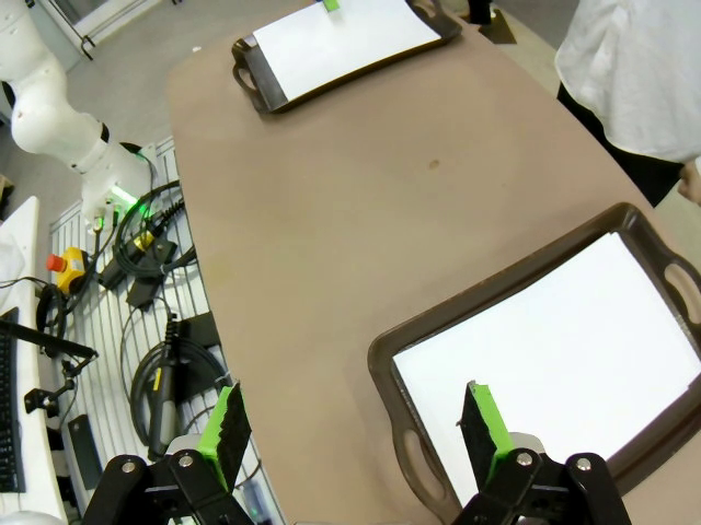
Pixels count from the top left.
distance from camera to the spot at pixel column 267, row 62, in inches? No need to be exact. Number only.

27

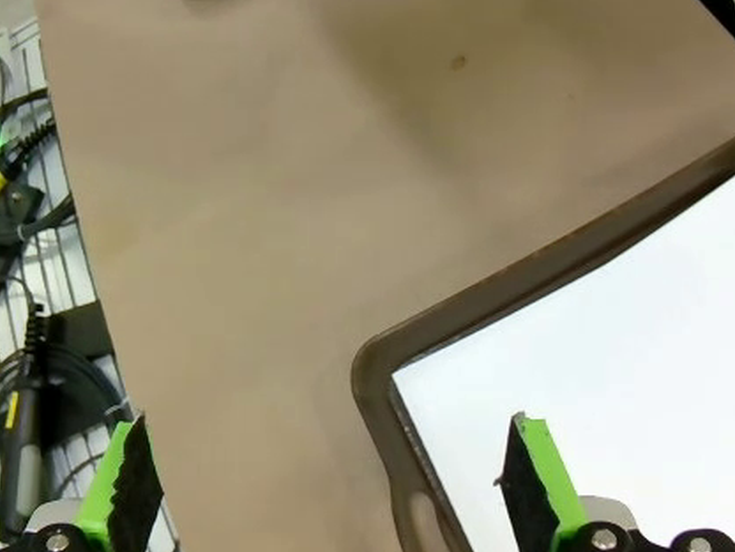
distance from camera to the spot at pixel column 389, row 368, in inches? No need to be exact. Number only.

17

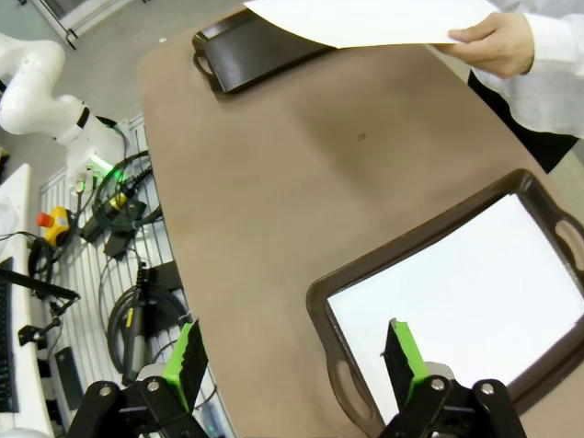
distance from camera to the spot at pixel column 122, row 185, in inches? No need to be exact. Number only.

31

